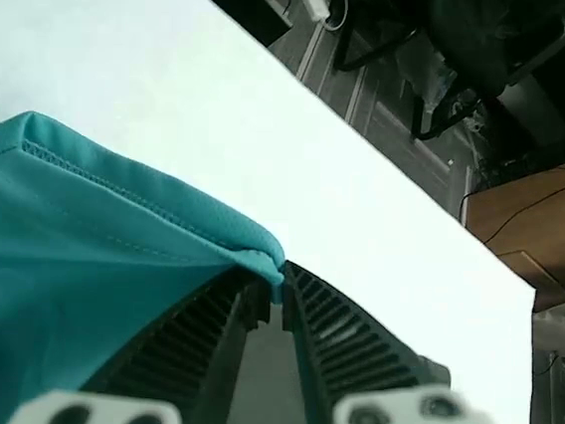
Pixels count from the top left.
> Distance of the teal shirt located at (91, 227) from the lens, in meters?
0.152 m
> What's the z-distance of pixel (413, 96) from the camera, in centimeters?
184.0 cm
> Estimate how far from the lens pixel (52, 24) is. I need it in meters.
0.272 m
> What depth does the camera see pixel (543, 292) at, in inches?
63.7 in
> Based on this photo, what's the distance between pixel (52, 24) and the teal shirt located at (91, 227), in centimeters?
18.3 cm
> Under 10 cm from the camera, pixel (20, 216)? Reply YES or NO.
NO
